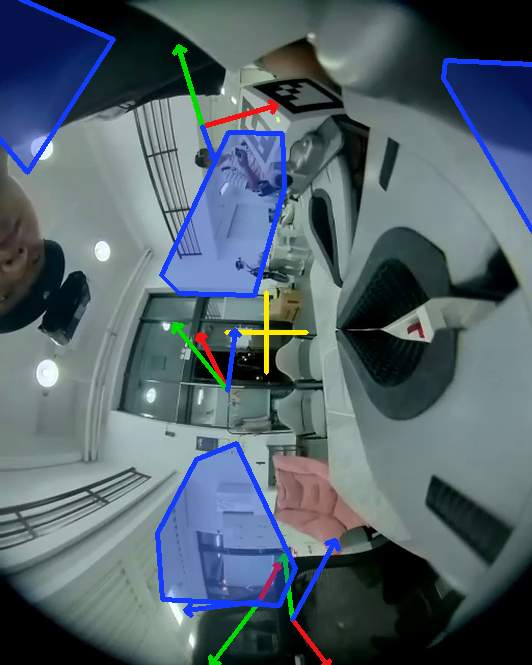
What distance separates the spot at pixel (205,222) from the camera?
Roughly 4.10 m
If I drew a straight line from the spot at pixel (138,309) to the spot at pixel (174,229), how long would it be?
Roughly 2.94 m
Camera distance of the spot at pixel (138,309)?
Roughly 4.42 m
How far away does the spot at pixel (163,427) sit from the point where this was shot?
Roughly 3.22 m
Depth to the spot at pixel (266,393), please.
Roughly 4.10 m
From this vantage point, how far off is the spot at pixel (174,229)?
Roughly 4.28 m
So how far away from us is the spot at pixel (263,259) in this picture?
Roughly 4.56 m
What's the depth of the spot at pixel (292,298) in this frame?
Roughly 4.50 m
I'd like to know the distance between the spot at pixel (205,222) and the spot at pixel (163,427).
Roughly 5.91 m
